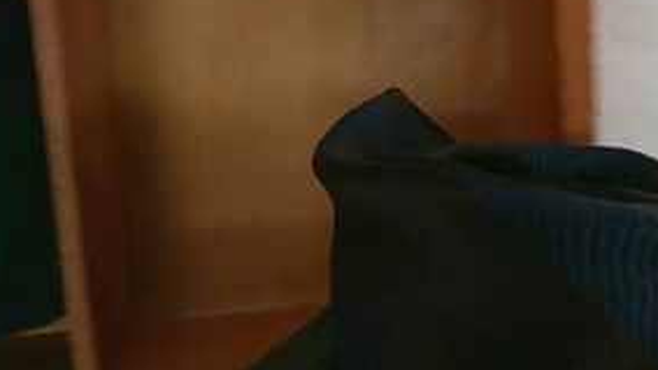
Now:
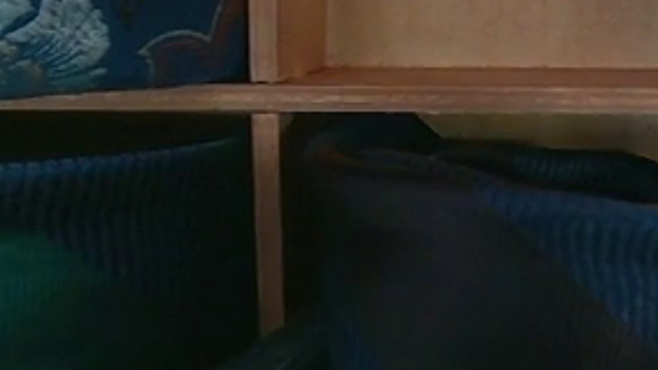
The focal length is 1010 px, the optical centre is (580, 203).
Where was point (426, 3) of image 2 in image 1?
out of view
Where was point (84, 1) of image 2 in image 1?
out of view
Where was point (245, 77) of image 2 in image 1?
out of view
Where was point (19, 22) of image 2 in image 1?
out of view
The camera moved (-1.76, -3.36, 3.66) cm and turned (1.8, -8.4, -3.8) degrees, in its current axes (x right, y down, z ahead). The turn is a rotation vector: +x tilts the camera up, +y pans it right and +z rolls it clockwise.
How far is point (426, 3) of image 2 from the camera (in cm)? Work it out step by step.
Match in image 1: out of view, so can't triangulate
Estimated depth ≈ 17.1 cm
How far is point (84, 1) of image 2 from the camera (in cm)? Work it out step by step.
Match in image 1: out of view, so can't triangulate
Estimated depth ≈ 10.2 cm
